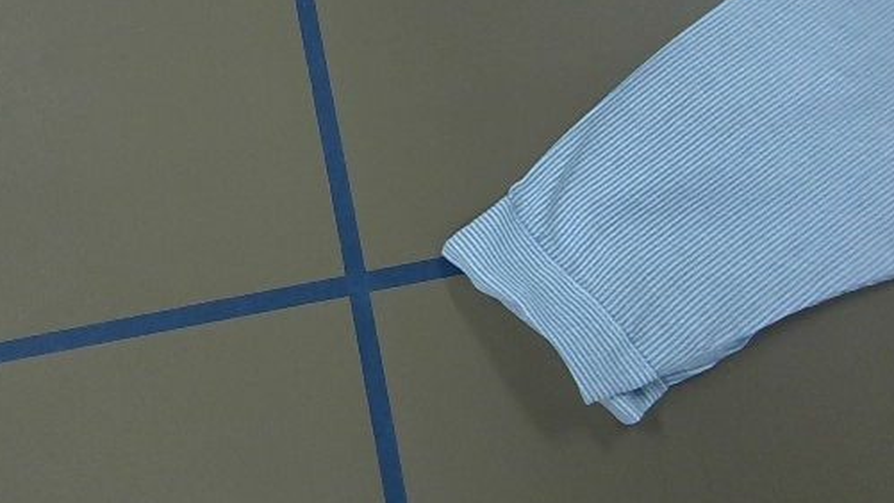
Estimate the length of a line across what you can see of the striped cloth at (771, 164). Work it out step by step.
True span ≈ 14.2 cm
Endpoints: (676, 39), (864, 286)
Apparent span = √((864 - 676)² + (286 - 39)²) = 310 px
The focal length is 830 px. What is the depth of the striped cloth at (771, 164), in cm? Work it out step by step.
Depth = focal length · true span / apparent span = 830 · 14.2 / 310 = 38.0 cm
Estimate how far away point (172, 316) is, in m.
0.405
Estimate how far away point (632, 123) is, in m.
0.404
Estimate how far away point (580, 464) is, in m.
0.378
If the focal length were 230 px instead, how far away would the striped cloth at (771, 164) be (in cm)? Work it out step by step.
Depth = focal length · true span / apparent span = 230 · 14.2 / 310 = 10.5 cm
